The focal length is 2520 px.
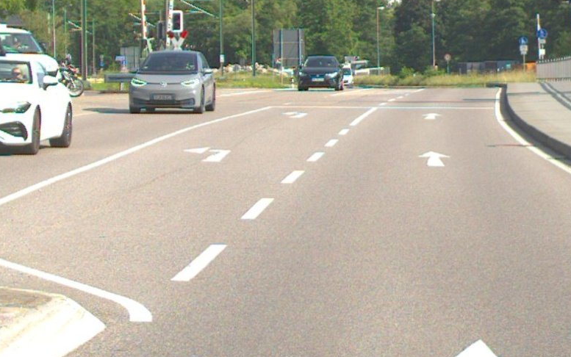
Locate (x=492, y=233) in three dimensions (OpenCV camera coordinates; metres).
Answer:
(1.68, 0.45, 20.55)

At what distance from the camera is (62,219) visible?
21676 mm

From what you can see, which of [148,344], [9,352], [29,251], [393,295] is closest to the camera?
[9,352]

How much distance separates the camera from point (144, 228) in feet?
67.9

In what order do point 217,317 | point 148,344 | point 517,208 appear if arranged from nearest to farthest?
point 148,344 < point 217,317 < point 517,208

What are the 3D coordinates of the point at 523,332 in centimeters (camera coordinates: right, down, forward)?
(129, 83, 1366)

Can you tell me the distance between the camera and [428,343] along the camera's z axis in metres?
13.1

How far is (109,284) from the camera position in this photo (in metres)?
15.9

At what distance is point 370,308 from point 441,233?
5765 millimetres

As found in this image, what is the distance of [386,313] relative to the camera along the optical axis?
14.6 meters

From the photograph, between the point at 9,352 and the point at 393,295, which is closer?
the point at 9,352

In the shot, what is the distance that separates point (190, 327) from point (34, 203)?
10.3 metres

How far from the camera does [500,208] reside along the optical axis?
24032 millimetres

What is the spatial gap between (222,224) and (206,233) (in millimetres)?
941

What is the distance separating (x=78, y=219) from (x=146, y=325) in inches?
319

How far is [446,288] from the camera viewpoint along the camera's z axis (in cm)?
1601

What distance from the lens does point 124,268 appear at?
17.1 metres

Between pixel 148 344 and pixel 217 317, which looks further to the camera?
pixel 217 317

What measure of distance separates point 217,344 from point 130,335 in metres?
0.55

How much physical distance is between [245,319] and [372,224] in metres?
7.43

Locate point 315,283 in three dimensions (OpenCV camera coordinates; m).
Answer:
(0.19, 0.67, 16.20)

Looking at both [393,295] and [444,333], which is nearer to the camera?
[444,333]

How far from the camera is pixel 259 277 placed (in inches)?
651
